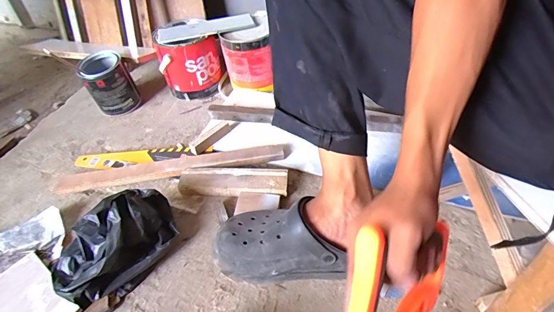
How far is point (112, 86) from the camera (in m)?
0.86
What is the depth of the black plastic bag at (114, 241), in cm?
57.3
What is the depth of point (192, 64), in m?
0.87
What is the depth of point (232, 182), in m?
0.68
